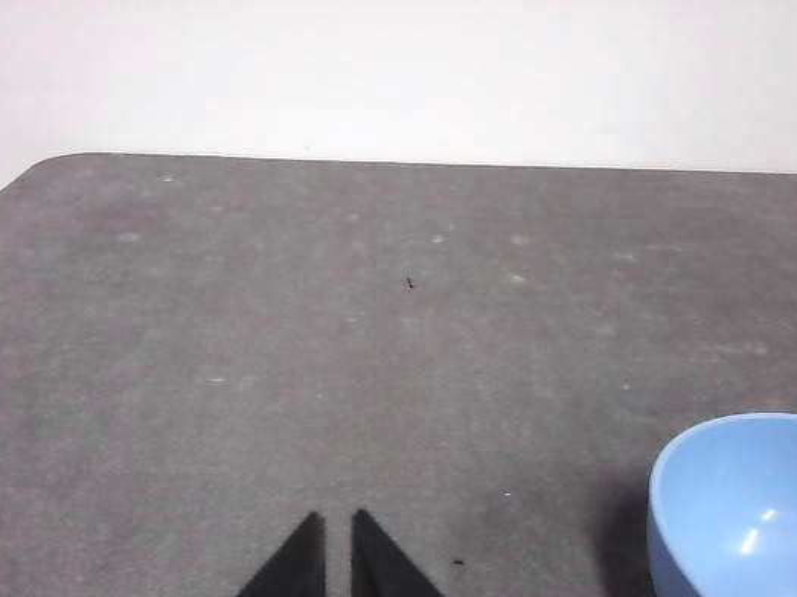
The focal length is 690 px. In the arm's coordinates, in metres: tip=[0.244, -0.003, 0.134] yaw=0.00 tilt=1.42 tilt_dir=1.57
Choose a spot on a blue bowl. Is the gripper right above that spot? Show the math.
Blue bowl: pixel (741, 555)
Going straight down, the gripper lands: below the image
Gap right in the image ≈ 0.155 m
Gap up in the image ≈ 0.106 m
Image right, in the arm's axes = (cos(yaw), sin(yaw)) = (cos(0.00), sin(0.00)) = (1.000, 0.000)
Image up, in the arm's axes = (-sin(yaw), cos(yaw)) = (0.000, 1.000)
Move = gap right · image right + gap up · image up = 0.155 · (1.000, 0.000) + 0.106 · (0.000, 1.000) = (0.155, 0.106) m
Goal = tip + move = (0.244, -0.003) + (0.155, 0.106) = (0.399, 0.103) m
Distance to move = √(0.155² + 0.106²) = 0.188 m
Lined up (within 0.02 m)? 0.188 ≥ 0.02, so no
